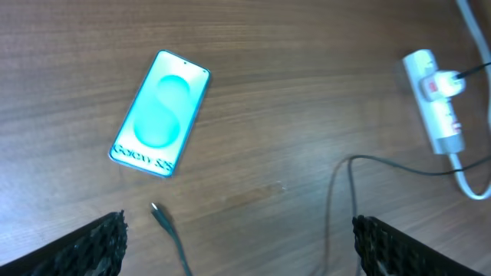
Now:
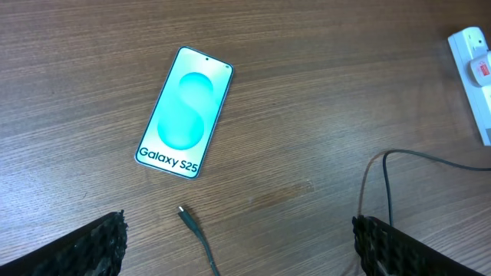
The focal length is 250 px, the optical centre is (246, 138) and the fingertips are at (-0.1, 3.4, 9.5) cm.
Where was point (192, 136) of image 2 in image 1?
[168, 136]
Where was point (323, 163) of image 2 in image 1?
[293, 166]
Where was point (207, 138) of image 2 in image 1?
[183, 138]
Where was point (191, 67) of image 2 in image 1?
[169, 69]
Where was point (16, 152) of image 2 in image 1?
out of view
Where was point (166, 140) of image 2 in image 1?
[142, 139]
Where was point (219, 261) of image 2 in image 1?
[191, 260]
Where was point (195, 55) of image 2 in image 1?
[173, 59]
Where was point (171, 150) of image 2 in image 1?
[146, 148]
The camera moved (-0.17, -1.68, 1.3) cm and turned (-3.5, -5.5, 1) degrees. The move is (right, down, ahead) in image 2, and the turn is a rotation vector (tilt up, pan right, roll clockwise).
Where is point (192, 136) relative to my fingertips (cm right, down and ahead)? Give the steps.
In image 1: (168, 136)
Lens distortion: small
Without the rotation = (168, 136) rotated by (3.5, 5.5, -1) degrees = (193, 122)
Parallax in y = 122 - 136 = -14 px
Pixels from centre = 122 - 138 = -16 px
Depth = (focal length * move down - pixels from centre * move ahead) / parallax = (250 * (-1.68) - (-16) * 1.3) / (-14) = (-420 - (-20.8)) / (-14) = -399.2 / (-14) = 28.5 cm
Right of the camera = (x - centre x) * depth / focal length = (192 - 246) * 28.5 / 250 = -6.2 cm
Down from the camera = (y - centre y) * depth / focal length = (136 - 138) * 28.5 / 250 = -0.2 cm
Offset = (right, down, depth) - fingertips = (-6.2, -0.2, 28.5) - (-0.1, 3.4, 9.5) = (-6.1, -3.6, 19.0) cm
If I closed now, would that point be between the fingertips? no
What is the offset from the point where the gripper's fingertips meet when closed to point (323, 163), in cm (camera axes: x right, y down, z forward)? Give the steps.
In image 1: (293, 166)
Lens distortion: small
Without the rotation = (293, 166) rotated by (3.5, 5.5, -1) degrees = (318, 150)
Parallax in y = 150 - 163 = -13 px
Pixels from centre = 150 - 138 = 12 px
Depth = (focal length * move down - pixels from centre * move ahead) / parallax = (250 * (-1.68) - 12 * 1.3) / (-13) = (-420 - 15.6) / (-13) = -435.6 / (-13) = 33.5 cm
Right of the camera = (x - centre x) * depth / focal length = (323 - 246) * 33.5 / 250 = 10.3 cm
Down from the camera = (y - centre y) * depth / focal length = (163 - 138) * 33.5 / 250 = 3.4 cm
Offset = (right, down, depth) - fingertips = (10.3, 3.4, 33.5) - (-0.1, 3.4, 9.5) = (10.4, 0.0, 24.0) cm
If I closed now, would that point be between the fingertips? no
